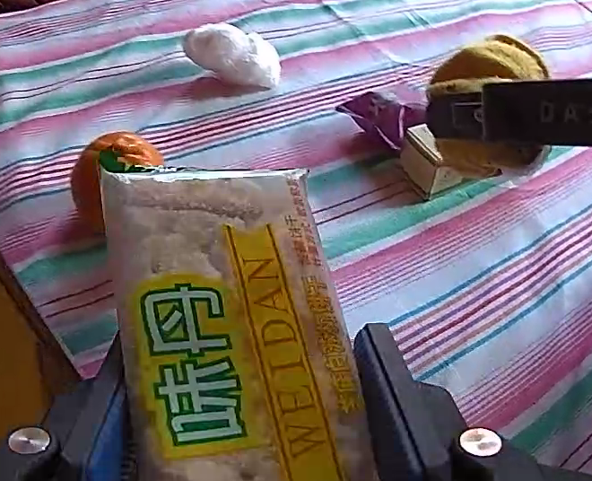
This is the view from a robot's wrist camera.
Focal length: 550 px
<question>How far does pixel (274, 310) lie from the point of view of this shot?
Options: 6.4 centimetres | 11.0 centimetres</question>
<answer>11.0 centimetres</answer>
<question>How far does pixel (342, 249) lie from the point of view of this shot?
Options: 28.3 centimetres | 16.2 centimetres | 49.4 centimetres</question>
<answer>28.3 centimetres</answer>
<question>How far does pixel (580, 464) lie from the point of view of this shot?
Options: 6.3 centimetres | 21.2 centimetres | 11.6 centimetres | 3.4 centimetres</question>
<answer>21.2 centimetres</answer>
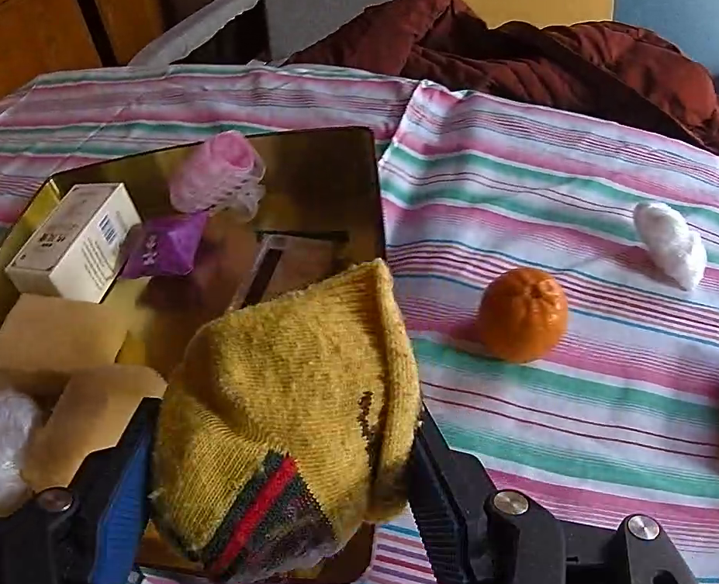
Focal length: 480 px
<question>How far does pixel (209, 292) lie from the point of view of this shot?
Options: 50.7 centimetres | 17.6 centimetres | 29.9 centimetres</question>
<answer>29.9 centimetres</answer>
<question>How far does pixel (283, 438) lie from the point of view of this shot?
Options: 3.2 centimetres | 9.1 centimetres | 15.4 centimetres | 5.4 centimetres</question>
<answer>9.1 centimetres</answer>
<question>How far does pixel (375, 38) lie from the point of view of this shot?
Options: 35.7 centimetres | 55.0 centimetres</question>
<answer>55.0 centimetres</answer>
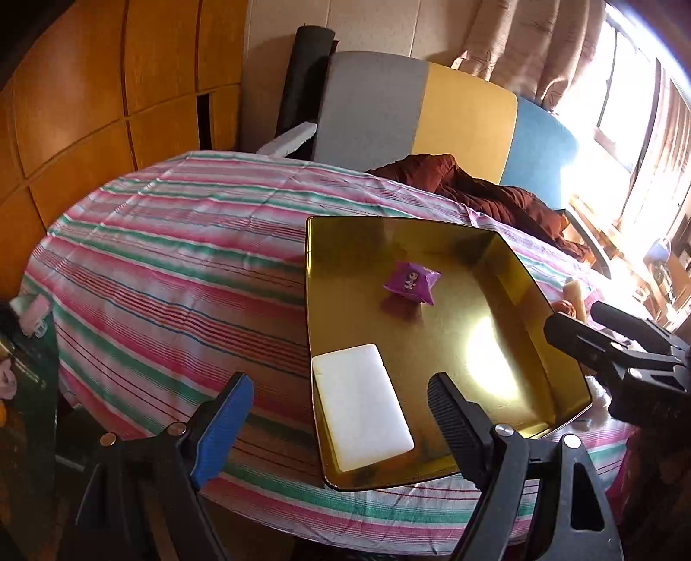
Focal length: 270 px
<question>How far does pixel (511, 325) lie from the point of view of this shot?
Options: 28.5 centimetres | 117.1 centimetres | 14.1 centimetres | 57.8 centimetres</question>
<answer>28.5 centimetres</answer>
<question>How far does pixel (540, 371) lie from the point of view of this shot?
Options: 13.7 centimetres | 43.3 centimetres | 24.4 centimetres</question>
<answer>24.4 centimetres</answer>
<question>How far does pixel (224, 177) lie from the point of view of this shot?
Options: 46.5 centimetres | 27.5 centimetres</question>
<answer>46.5 centimetres</answer>
